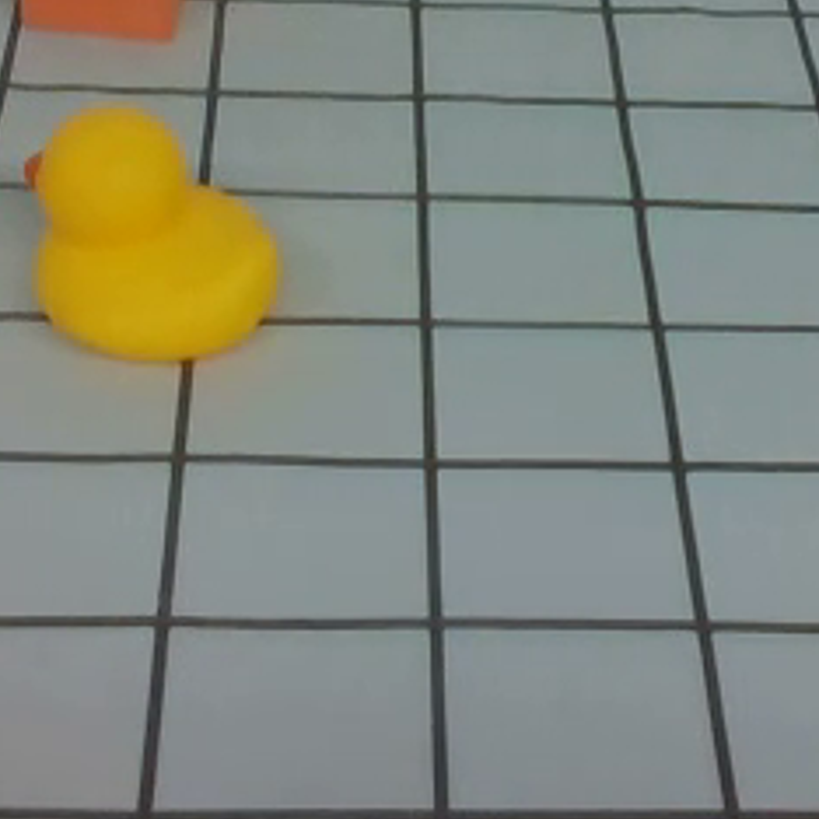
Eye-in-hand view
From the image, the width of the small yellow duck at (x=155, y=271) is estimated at 0.049m.
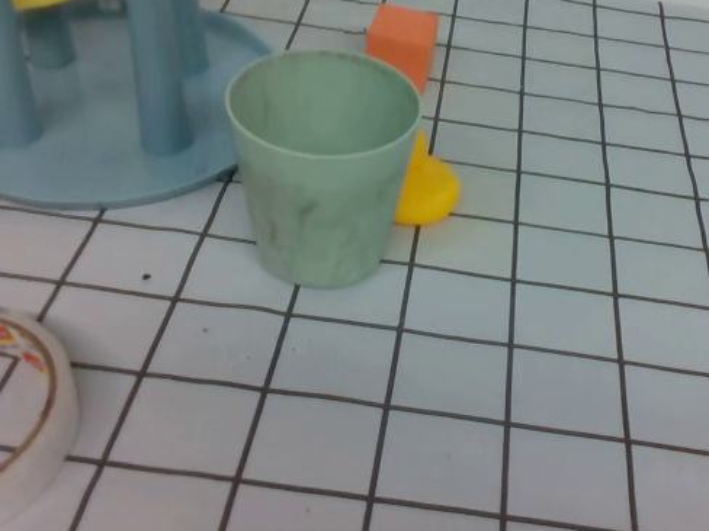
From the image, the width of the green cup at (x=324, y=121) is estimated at 0.065m.
